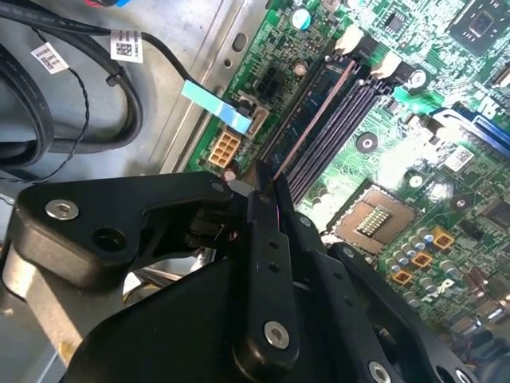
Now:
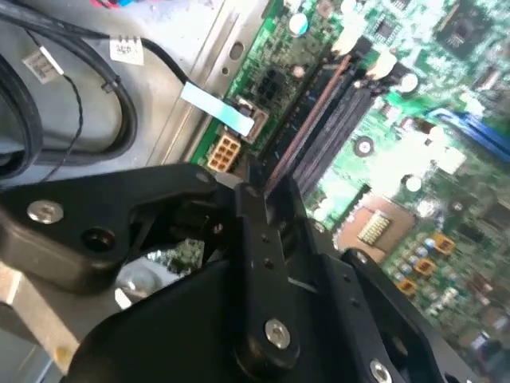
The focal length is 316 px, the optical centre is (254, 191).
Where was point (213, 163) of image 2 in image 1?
[213, 157]
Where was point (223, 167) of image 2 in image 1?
[223, 162]
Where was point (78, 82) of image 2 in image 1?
[83, 74]
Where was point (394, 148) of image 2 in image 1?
[398, 145]
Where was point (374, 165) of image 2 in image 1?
[377, 161]
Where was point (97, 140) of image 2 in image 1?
[105, 128]
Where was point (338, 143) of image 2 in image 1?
[339, 139]
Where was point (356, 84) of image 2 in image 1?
[361, 82]
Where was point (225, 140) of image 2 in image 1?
[225, 136]
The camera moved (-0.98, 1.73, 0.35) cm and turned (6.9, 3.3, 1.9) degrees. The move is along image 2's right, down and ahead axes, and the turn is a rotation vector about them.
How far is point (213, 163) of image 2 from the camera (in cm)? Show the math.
Match in image 1: (213, 157)
Lens distortion: small
With the camera's turn undone = (213, 157) rotated by (-6.9, -3.3, -1.9) degrees = (194, 197)
Shift in y = 197 - 163 = 34 px
Pixels from centre = 197 - 191 = 6 px
Depth = (focal length * move down - pixels from centre * move ahead) / shift = (316 * 1.73 - 6 * 0.35) / 34 = (546.68 - 2.1) / 34 = 544.58 / 34 = 16.0 cm
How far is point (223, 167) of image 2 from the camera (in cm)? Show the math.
Match in image 1: (223, 162)
Lens distortion: small
With the camera's turn undone = (223, 162) rotated by (-6.9, -3.3, -1.9) degrees = (204, 201)
Shift in y = 201 - 167 = 34 px
Pixels from centre = 201 - 191 = 10 px
Depth = (focal length * move down - pixels from centre * move ahead) / shift = (316 * 1.73 - 10 * 0.35) / 34 = (546.68 - 3.5) / 34 = 543.18 / 34 = 16.0 cm
